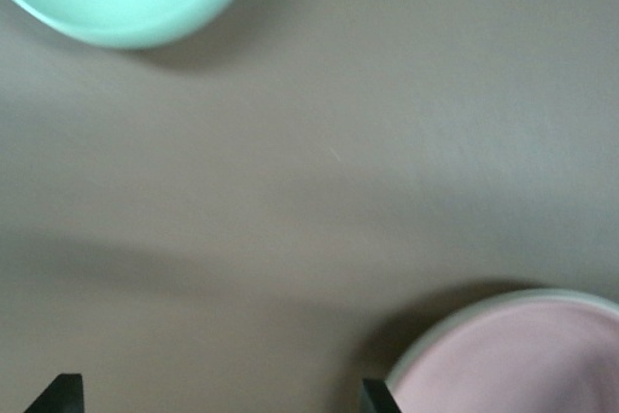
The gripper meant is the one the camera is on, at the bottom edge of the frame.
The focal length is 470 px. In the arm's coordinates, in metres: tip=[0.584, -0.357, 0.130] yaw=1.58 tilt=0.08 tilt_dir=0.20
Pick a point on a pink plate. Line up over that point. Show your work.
Pink plate: at (521, 378)
Going straight down, the gripper lands at: (231, 291)
Gap right in the image ≈ 0.182 m
Gap up in the image ≈ -0.059 m
Image right, in the arm's axes = (cos(yaw), sin(yaw)) = (cos(1.58), sin(1.58)) = (-0.009, 1.000)
Image up, in the arm's axes = (-sin(yaw), cos(yaw)) = (-1.000, -0.009)
Move = gap right · image right + gap up · image up = 0.182 · (-0.009, 1.000) + (-0.059) · (-1.000, -0.009) = (0.057, 0.183) m
New position = tip + move = (0.584, -0.357) + (0.057, 0.183) = (0.641, -0.174) m
Length of the move = √(0.057² + 0.183²) = 0.192 m
Lined up to begin with (within 0.02 m)? 0.192 ≥ 0.02, so no
